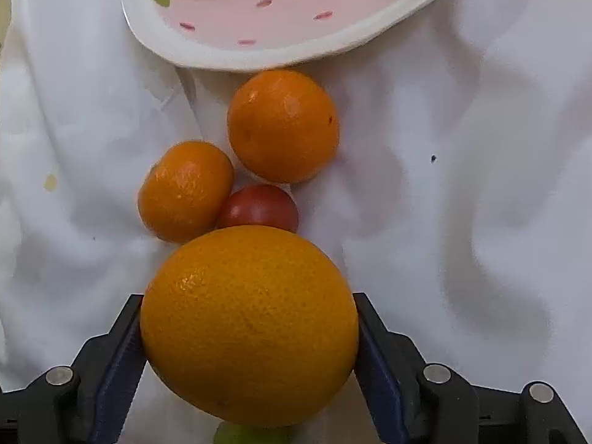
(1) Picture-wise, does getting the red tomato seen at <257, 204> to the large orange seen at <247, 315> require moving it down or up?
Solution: down
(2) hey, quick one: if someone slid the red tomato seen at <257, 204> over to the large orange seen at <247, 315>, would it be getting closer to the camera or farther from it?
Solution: closer
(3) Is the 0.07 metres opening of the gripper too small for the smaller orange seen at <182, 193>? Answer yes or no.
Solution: no
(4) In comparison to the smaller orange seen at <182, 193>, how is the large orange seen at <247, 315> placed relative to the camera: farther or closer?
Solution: closer
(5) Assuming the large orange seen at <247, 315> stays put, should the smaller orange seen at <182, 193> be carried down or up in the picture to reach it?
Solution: down
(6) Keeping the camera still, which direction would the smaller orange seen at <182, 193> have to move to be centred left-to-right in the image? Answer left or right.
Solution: right
